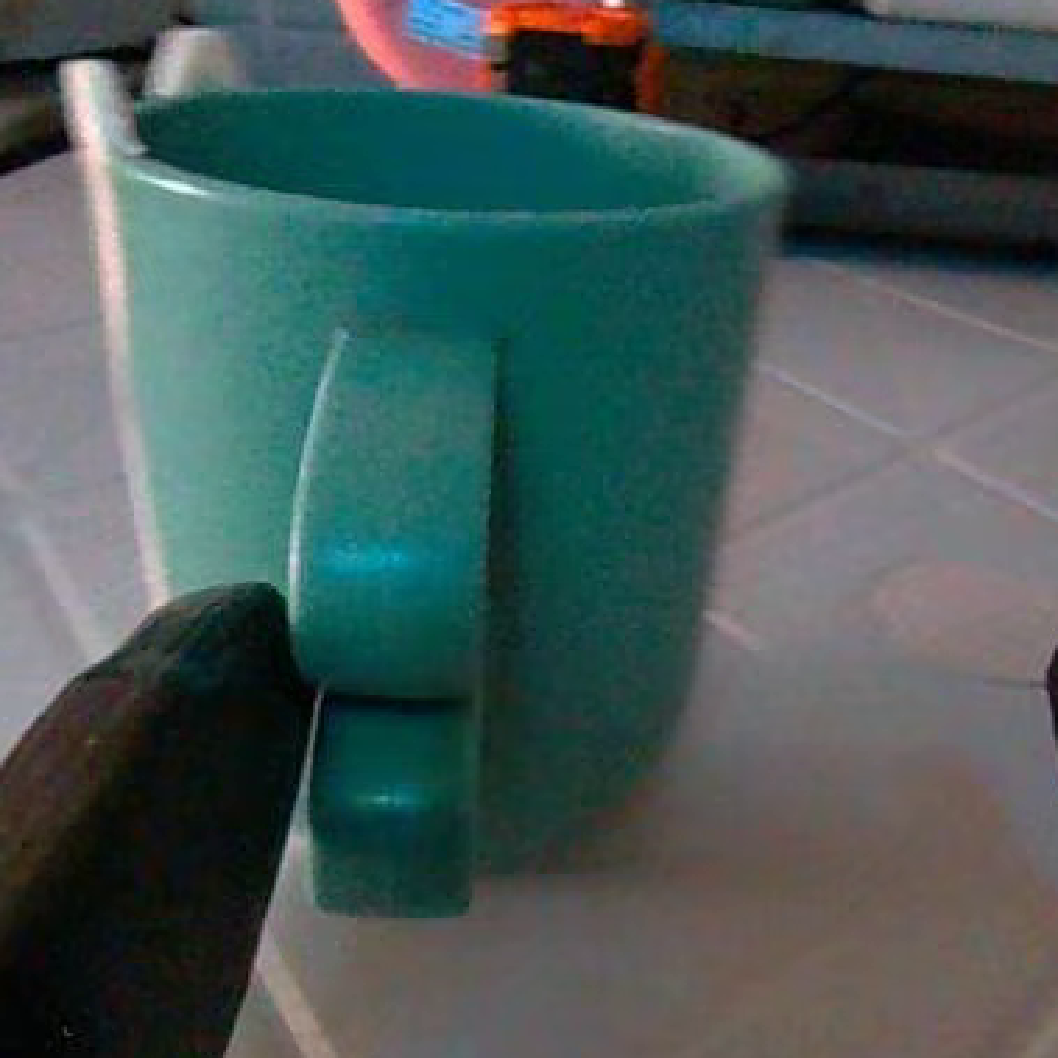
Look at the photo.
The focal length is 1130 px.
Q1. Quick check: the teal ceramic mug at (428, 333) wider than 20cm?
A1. No

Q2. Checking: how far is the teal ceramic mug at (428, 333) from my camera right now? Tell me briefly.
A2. The camera sees the teal ceramic mug at (428, 333) at a depth of 10.1cm.

